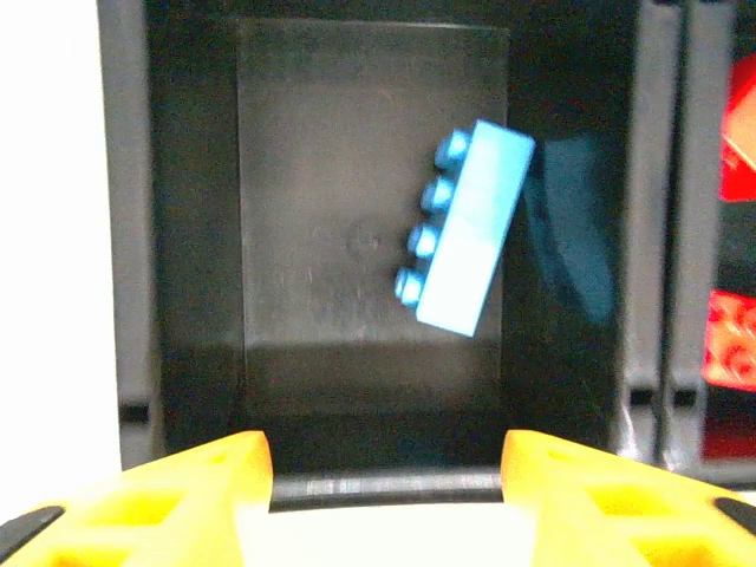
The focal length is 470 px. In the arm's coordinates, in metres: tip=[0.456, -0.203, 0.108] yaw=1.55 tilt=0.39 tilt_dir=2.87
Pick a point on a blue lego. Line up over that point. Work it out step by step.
Blue lego: at (484, 164)
Spot straight below the gripper: (363, 360)
Gap right in the picture: about 0.038 m
Gap up in the picture: about 0.068 m
Picture right, in the arm's axes = (cos(yaw), sin(yaw)) = (cos(1.55), sin(1.55)) = (0.021, 1.000)
Picture up, in the arm's axes = (-sin(yaw), cos(yaw)) = (-1.000, 0.021)
Move = gap right * picture right + gap up * picture up = 0.038 * (0.021, 1.000) + 0.068 * (-1.000, 0.021) = (-0.067, 0.039) m
New position = tip + move = (0.456, -0.203) + (-0.067, 0.039) = (0.389, -0.164) m
Distance to move = sqrt((-0.067)^2 + 0.039^2) = 0.078 m
Lined up before the move (within 0.02 m)? 0.078 >= 0.02, so no
